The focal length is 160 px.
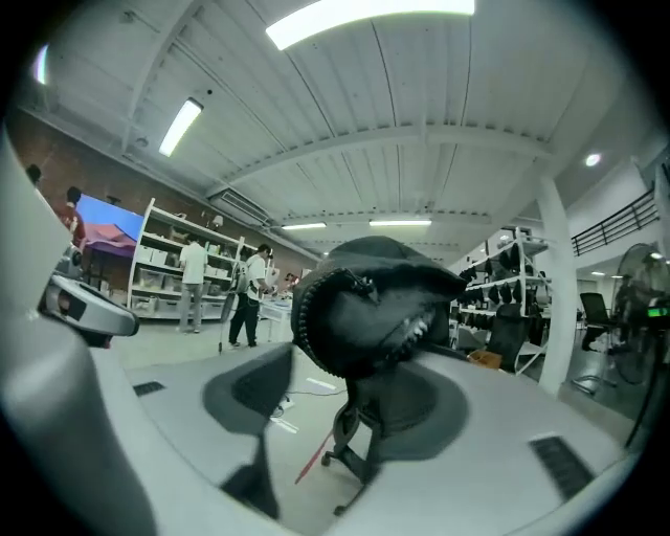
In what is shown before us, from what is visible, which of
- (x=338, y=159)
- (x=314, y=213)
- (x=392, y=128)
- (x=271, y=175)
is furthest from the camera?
(x=314, y=213)

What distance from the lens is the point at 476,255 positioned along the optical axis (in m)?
4.528

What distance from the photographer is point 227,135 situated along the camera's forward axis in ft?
5.151

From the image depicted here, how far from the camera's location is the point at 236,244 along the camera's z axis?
3.321 m

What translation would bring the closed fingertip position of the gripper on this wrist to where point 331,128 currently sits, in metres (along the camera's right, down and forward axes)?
(-0.029, -1.648, 1.403)

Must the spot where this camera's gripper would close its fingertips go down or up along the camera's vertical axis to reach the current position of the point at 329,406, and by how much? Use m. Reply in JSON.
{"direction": "down", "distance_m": 1.312}

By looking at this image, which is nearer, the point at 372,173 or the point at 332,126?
the point at 332,126

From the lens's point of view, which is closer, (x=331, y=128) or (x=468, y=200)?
(x=331, y=128)

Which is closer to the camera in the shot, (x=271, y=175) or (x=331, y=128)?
(x=331, y=128)

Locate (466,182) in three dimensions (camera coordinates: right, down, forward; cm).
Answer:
(203.2, -126.2, 185.1)

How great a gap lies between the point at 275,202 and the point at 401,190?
2.700 metres

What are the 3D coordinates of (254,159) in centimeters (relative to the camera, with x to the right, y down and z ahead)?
(-126.7, -167.4, 209.2)

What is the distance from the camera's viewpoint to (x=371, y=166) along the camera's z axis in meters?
2.073

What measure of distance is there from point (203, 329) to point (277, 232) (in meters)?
3.199

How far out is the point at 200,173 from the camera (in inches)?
88.42

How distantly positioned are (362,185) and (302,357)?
3.017 meters

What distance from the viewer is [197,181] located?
247.0cm

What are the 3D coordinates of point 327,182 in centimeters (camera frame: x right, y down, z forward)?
(-12.8, -143.4, 258.2)

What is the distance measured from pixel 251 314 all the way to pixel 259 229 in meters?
3.013

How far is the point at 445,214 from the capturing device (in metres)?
2.792

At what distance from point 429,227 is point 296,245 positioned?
3.742m

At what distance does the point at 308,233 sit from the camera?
4.768m

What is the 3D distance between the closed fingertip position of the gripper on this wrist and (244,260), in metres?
3.996

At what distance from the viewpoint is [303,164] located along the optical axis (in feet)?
7.212

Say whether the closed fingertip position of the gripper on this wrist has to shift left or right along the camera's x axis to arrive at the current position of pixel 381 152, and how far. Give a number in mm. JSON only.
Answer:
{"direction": "right", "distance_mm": 624}

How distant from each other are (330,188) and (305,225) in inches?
45.77

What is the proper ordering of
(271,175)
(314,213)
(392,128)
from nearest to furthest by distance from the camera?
(392,128) < (271,175) < (314,213)
